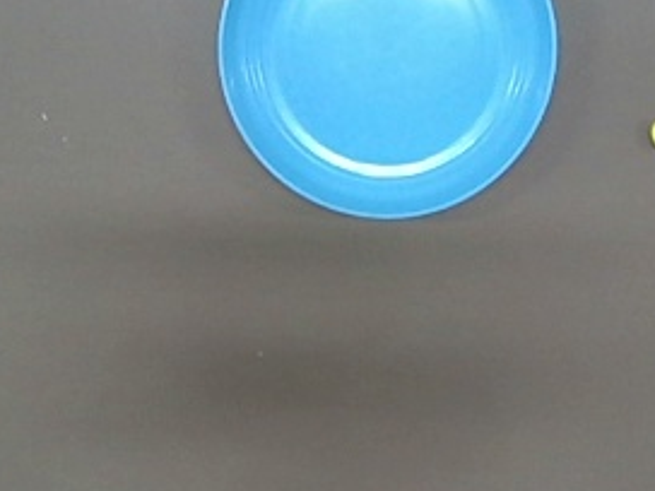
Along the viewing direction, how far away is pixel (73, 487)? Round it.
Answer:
64 cm
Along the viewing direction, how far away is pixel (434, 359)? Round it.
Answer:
61 cm
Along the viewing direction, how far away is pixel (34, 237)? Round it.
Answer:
60 cm
